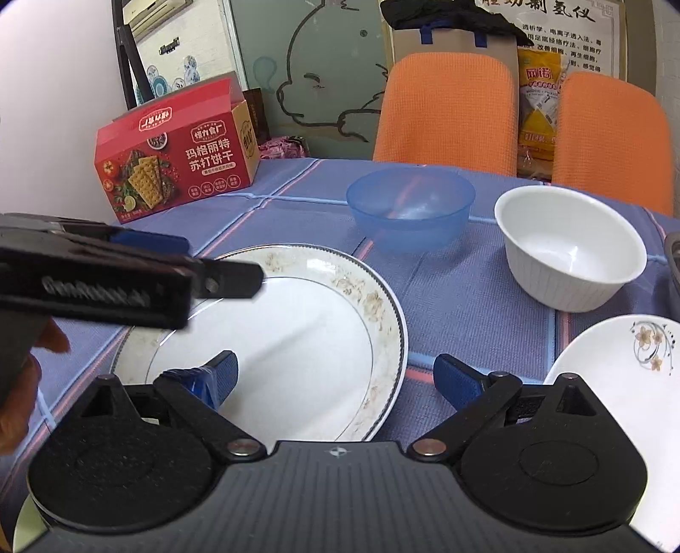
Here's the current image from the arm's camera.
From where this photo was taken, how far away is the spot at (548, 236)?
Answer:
~21.0 cm
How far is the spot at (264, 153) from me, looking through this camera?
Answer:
~129.6 cm
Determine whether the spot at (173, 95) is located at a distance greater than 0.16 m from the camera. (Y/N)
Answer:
Y
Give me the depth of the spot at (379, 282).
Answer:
~18.0 cm
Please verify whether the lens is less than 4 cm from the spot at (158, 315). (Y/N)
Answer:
N
